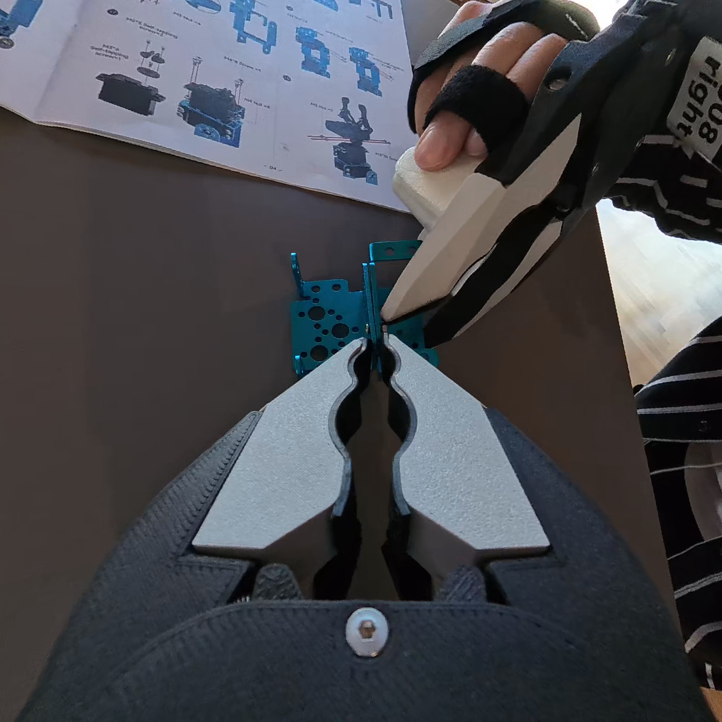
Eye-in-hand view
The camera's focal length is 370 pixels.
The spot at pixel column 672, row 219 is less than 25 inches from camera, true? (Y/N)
Y

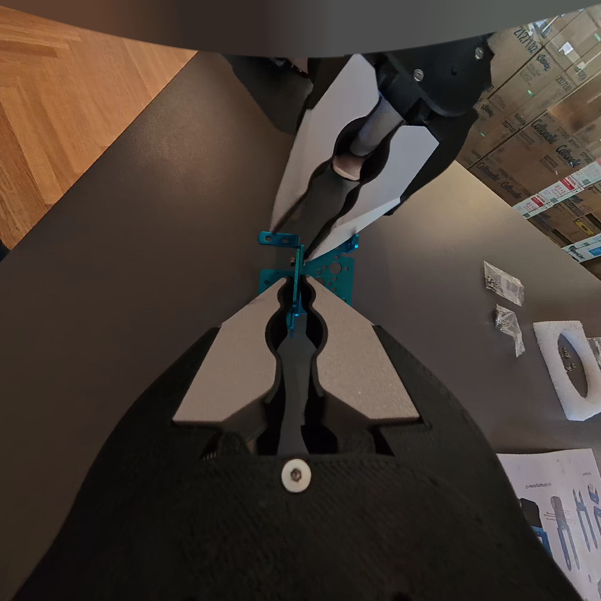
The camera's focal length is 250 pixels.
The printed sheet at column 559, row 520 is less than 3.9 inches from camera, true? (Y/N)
N

